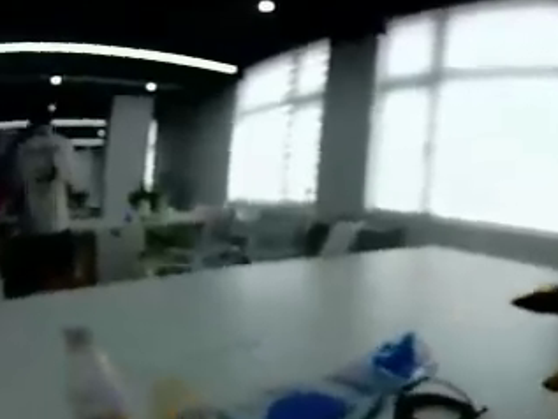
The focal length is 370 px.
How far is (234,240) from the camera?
10.344ft

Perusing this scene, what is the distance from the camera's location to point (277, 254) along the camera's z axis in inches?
110.06

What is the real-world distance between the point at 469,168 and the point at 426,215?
50.3 centimetres

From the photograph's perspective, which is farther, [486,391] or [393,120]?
[393,120]

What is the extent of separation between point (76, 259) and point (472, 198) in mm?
3163

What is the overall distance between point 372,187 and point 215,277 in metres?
2.249

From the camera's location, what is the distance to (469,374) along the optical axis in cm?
49.9

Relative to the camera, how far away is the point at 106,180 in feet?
17.470

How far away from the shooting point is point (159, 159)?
7112 millimetres

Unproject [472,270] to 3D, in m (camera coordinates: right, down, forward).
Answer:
(0.810, 0.241, 1.406)

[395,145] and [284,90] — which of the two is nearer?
[395,145]

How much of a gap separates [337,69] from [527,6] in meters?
1.912

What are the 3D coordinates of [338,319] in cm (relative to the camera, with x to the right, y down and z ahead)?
(12.8, 24.0, 78.7)

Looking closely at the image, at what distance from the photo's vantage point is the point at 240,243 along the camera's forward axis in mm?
3170

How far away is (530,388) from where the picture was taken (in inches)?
16.73

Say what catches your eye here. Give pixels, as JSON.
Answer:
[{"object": "clear plastic bottle", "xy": [92, 386]}, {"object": "coiled black cable", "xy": [435, 412]}, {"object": "blue-and-clear pouch", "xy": [312, 407]}]

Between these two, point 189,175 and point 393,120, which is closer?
point 393,120

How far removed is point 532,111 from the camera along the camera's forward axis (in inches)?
80.15
